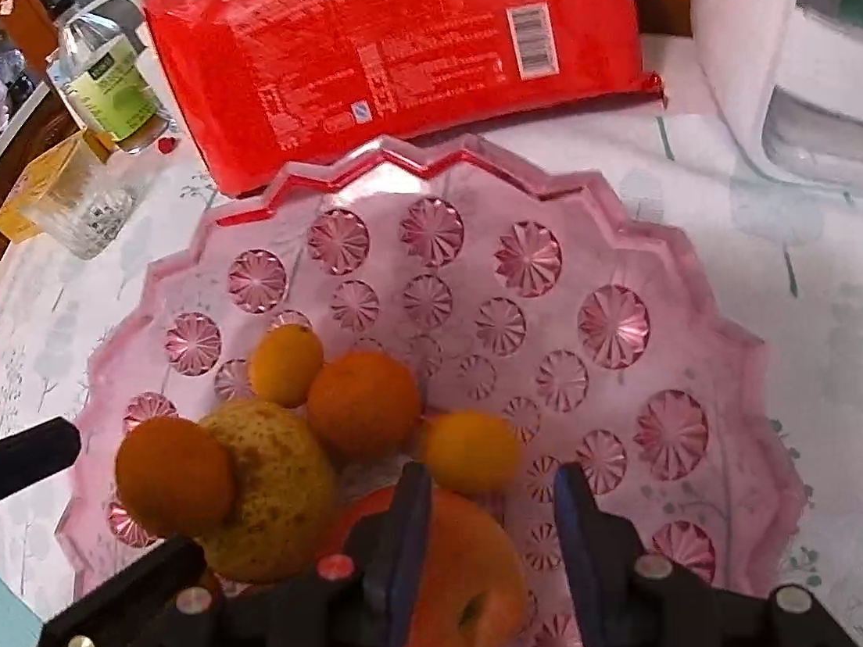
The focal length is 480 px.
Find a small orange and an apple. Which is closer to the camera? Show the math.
Small orange: pixel (470, 452), depth ≈ 16.8 cm
Apple: pixel (466, 595), depth ≈ 12.4 cm
Compare the depths: 12.4 < 16.8
Closer: apple
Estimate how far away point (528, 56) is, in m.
0.224
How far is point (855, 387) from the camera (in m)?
0.180
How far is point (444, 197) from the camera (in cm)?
18.7
